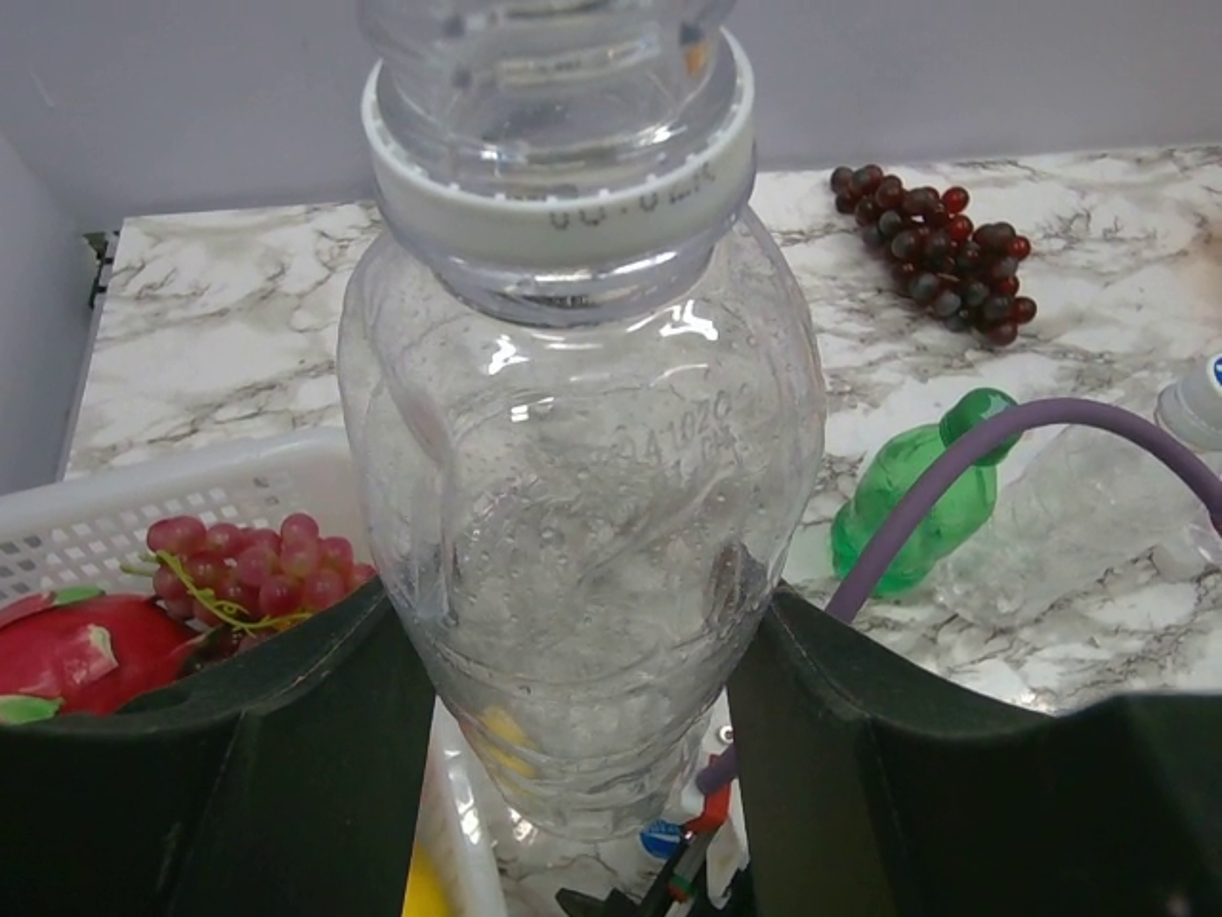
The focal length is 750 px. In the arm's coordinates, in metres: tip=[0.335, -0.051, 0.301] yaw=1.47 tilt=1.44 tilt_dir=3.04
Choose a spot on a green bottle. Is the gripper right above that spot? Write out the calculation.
Green bottle: at (965, 507)
Where the gripper would land: (573, 794)
Offset right in the image ~ 0.181 m
Offset up in the image ~ 0.109 m
Image right, in the arm's axes = (cos(yaw), sin(yaw)) = (cos(1.47), sin(1.47)) = (0.101, 0.995)
Image up, in the arm's axes = (-sin(yaw), cos(yaw)) = (-0.995, 0.101)
Move = offset right * image right + offset up * image up = 0.181 * (0.101, 0.995) + 0.109 * (-0.995, 0.101) = (-0.090, 0.191) m
Goal = tip + move = (0.335, -0.051) + (-0.090, 0.191) = (0.245, 0.140) m
Length of the move = sqrt((-0.090)**2 + 0.191**2) = 0.211 m
Lined up (within 0.02 m)? 0.211 >= 0.02, so no
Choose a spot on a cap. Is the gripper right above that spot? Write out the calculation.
Cap: at (1190, 402)
Where the gripper would land: (573, 794)
Offset right in the image ~ 0.231 m
Offset up in the image ~ 0.109 m
Image right, in the arm's axes = (cos(yaw), sin(yaw)) = (cos(1.47), sin(1.47)) = (0.101, 0.995)
Image up, in the arm's axes = (-sin(yaw), cos(yaw)) = (-0.995, 0.101)
Move = offset right * image right + offset up * image up = 0.231 * (0.101, 0.995) + 0.109 * (-0.995, 0.101) = (-0.085, 0.241) m
Goal = tip + move = (0.335, -0.051) + (-0.085, 0.241) = (0.250, 0.190) m
Length of the move = sqrt((-0.085)**2 + 0.241**2) = 0.256 m
Lined up (within 0.02 m)? 0.256 >= 0.02, so no
